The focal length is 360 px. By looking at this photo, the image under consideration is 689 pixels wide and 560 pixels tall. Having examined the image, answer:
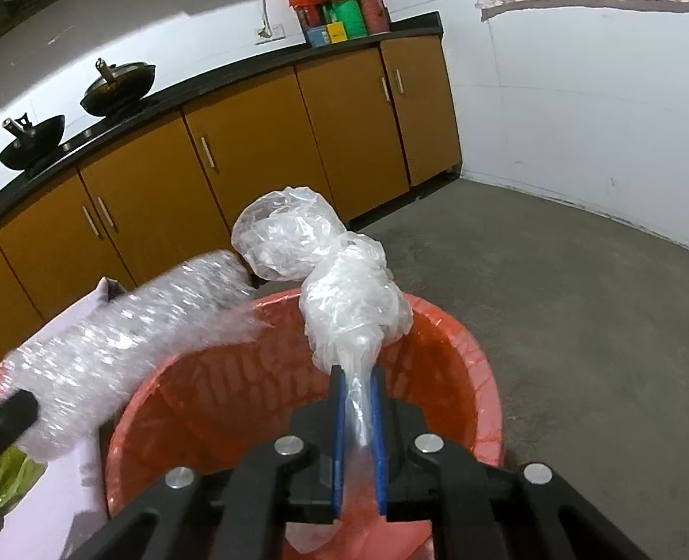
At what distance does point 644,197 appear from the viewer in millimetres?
909

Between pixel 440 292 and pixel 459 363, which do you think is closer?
pixel 459 363

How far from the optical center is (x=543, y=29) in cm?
88.7

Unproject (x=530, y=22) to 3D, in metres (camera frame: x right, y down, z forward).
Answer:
(0.674, -0.963, 0.909)

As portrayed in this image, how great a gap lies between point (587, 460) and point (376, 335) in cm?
66.6

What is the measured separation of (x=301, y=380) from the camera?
1.150 feet

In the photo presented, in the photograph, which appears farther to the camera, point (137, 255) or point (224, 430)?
point (137, 255)

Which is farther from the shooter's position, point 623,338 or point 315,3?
point 315,3

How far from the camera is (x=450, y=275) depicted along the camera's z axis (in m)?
1.092

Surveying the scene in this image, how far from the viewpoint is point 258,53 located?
1446mm

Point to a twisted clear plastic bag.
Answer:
[336,283]

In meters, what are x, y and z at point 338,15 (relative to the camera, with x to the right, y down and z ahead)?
(-0.043, -1.292, 1.371)

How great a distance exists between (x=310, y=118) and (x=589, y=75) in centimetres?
102.8

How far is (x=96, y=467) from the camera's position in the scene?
0.186 metres

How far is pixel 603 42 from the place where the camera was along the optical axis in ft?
2.388

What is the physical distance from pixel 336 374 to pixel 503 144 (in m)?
1.579

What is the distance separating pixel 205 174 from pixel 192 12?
0.960 metres

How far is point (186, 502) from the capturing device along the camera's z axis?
5.6 cm
